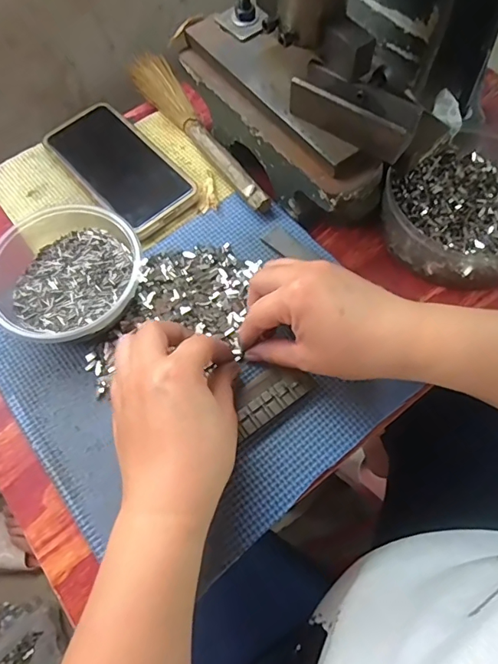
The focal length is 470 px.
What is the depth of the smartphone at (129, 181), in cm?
42.4
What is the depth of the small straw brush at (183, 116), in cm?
43.7
